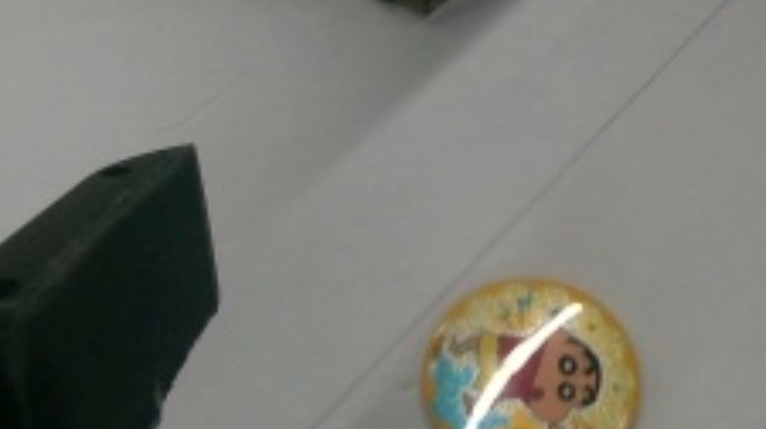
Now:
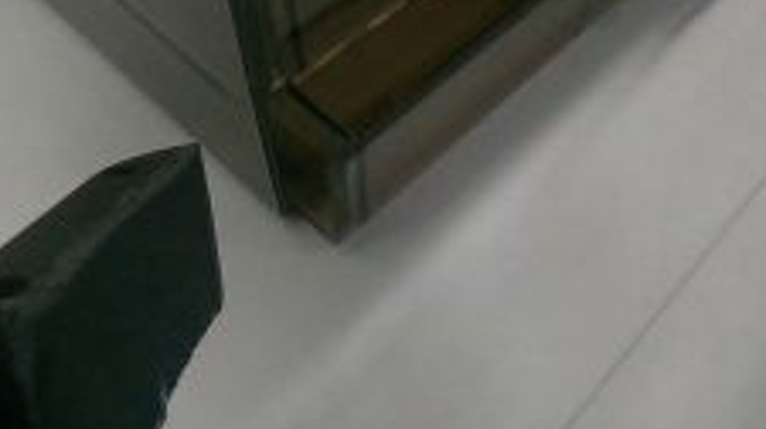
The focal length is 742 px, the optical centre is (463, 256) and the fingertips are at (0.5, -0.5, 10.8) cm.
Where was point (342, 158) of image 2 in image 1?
out of view
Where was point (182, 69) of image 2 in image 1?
out of view
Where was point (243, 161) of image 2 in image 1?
out of view
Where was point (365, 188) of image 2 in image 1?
out of view
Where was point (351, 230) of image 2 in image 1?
[435, 7]
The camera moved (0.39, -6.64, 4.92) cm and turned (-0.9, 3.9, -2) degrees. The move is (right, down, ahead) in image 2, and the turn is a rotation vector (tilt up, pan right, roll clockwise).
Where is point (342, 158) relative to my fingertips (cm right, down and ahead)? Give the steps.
Match in image 1: out of view, so can't triangulate
Depth by eye ≈ 12.6 cm
Right of the camera = (x − centre x) × depth ÷ focal length = (342 − 463) × 12.6 ÷ 742 = -2.1 cm
Down from the camera = (y − centre y) × depth ÷ focal length = (158 − 256) × 12.6 ÷ 742 = -1.7 cm
Offset = (right, down, depth) − fingertips = (-2.1, -1.7, 12.6) − (0.5, -0.5, 10.8) = (-2.6, -1.2, 1.8) cm
Between the fingers? no
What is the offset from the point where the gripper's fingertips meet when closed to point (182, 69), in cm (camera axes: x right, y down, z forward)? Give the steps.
Match in image 1: out of view, so can't triangulate
Depth by eye ≈ 13.2 cm
Right of the camera = (x − centre x) × depth ÷ focal length = (182 − 463) × 13.2 ÷ 742 = -5.0 cm
Down from the camera = (y − centre y) × depth ÷ focal length = (69 − 256) × 13.2 ÷ 742 = -3.3 cm
Offset = (right, down, depth) − fingertips = (-5.0, -3.3, 13.2) − (0.5, -0.5, 10.8) = (-5.5, -2.8, 2.4) cm
Between the fingers? no
